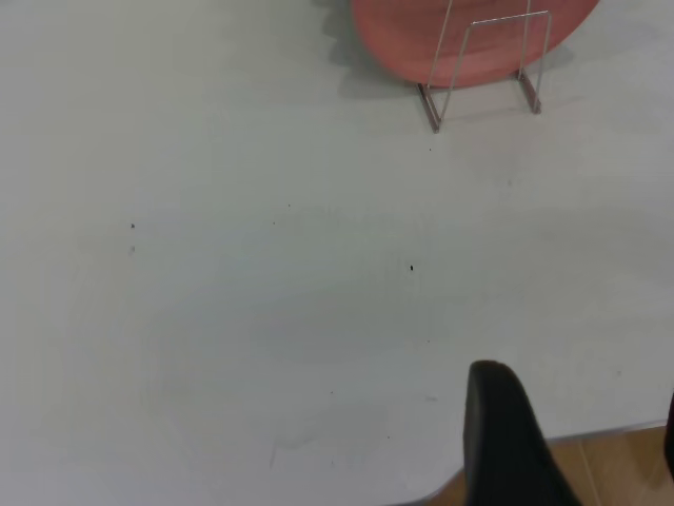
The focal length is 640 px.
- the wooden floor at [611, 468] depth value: 41.5 cm
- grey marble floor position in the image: not visible
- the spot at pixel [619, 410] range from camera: 42.9 cm
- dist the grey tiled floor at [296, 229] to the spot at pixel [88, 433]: can't see any grey tiled floor
